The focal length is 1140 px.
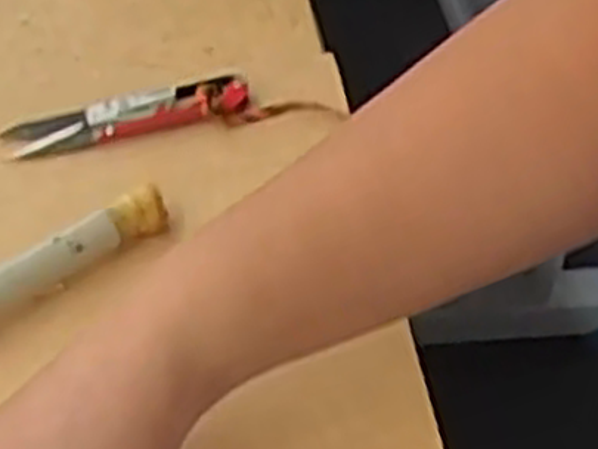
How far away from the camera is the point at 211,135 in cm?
47.6

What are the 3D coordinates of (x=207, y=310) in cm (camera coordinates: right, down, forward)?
(-2.5, 2.4, 31.6)

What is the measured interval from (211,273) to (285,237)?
24mm

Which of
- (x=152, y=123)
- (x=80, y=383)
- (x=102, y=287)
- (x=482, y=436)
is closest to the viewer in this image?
(x=80, y=383)

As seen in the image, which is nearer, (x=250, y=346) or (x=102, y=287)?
(x=250, y=346)

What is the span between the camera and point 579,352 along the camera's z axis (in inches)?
24.26

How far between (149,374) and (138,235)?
0.126 meters

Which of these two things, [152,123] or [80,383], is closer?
[80,383]

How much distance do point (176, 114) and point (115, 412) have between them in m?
0.196

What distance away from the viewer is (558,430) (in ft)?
1.992

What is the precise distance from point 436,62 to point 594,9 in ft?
0.160

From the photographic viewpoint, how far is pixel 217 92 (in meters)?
0.478

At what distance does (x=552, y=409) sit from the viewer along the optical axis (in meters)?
0.606

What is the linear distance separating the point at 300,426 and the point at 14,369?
10.8 cm

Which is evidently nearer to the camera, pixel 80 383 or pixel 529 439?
pixel 80 383

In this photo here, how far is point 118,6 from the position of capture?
0.532 m

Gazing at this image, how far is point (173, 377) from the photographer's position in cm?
31.2

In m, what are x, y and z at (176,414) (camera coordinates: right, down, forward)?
(-0.034, 0.053, 0.315)

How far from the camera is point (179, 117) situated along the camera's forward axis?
0.474 metres

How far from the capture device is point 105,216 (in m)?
0.417

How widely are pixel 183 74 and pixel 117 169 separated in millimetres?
69

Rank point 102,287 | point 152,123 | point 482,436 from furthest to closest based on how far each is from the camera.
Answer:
point 482,436
point 152,123
point 102,287

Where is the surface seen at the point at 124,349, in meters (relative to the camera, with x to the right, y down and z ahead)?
(-0.048, 0.034, 0.311)
